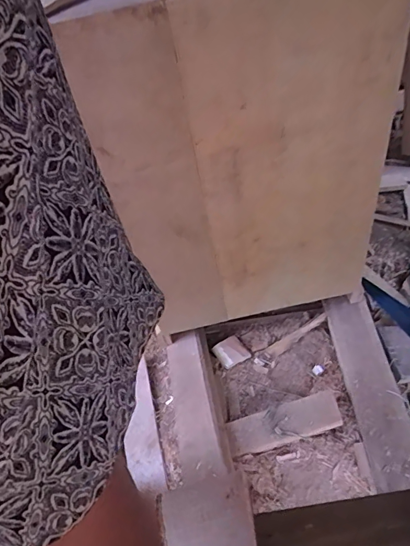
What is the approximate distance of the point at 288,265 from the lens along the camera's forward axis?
110.5cm

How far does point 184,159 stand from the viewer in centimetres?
88.4

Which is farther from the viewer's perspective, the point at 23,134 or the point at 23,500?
the point at 23,500

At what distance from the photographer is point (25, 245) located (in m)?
0.128

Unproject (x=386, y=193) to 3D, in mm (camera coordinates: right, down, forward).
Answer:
(853, -375, 1981)

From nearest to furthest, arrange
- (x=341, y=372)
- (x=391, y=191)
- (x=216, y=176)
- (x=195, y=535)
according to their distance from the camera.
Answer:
1. (x=195, y=535)
2. (x=216, y=176)
3. (x=341, y=372)
4. (x=391, y=191)

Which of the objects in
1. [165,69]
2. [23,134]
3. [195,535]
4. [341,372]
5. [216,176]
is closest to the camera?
[23,134]

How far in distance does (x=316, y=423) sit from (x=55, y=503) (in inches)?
42.24

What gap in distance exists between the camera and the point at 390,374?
1.243 m

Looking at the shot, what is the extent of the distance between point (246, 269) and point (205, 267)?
0.108 meters

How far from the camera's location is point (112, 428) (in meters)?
0.180

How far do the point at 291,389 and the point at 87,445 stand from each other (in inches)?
46.32

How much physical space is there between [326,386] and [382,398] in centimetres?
17.2

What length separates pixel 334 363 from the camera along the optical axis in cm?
131.5

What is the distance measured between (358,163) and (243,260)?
0.363m

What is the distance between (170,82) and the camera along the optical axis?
796 mm

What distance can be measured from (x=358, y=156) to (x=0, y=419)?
1014 mm

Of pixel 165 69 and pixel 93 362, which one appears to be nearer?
pixel 93 362

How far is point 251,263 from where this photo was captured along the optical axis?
1.100 meters

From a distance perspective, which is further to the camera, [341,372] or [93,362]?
[341,372]

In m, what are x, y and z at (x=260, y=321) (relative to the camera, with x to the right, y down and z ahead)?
(0.197, 0.172, 1.472)

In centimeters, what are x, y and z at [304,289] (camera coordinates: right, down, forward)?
(29.1, 4.8, 121.8)

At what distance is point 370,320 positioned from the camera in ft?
4.548
